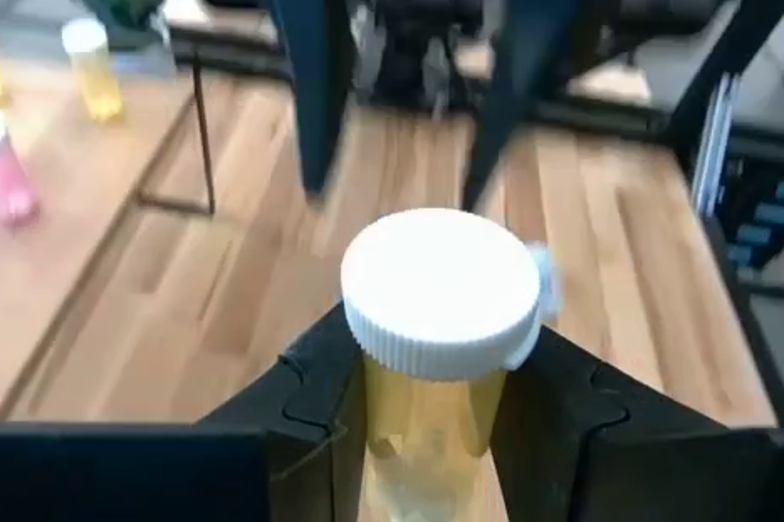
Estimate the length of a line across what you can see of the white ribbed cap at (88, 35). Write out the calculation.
Physical size ≈ 2.7 cm
Edge pixels: (62, 35), (106, 35)
Size in the image = 106 - 62 = 44 px
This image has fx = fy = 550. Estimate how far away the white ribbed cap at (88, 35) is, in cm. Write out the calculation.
Distance = focal length * physical size / size in the image = 550 * 2.7 / 44 = 33.8 cm
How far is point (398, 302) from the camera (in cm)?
7.5
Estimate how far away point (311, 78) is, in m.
0.14
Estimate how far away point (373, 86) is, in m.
0.67
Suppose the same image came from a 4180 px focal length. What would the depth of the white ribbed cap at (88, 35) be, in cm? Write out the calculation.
Distance = focal length * physical size / size in the image = 4180 * 2.7 / 44 = 256.5 cm
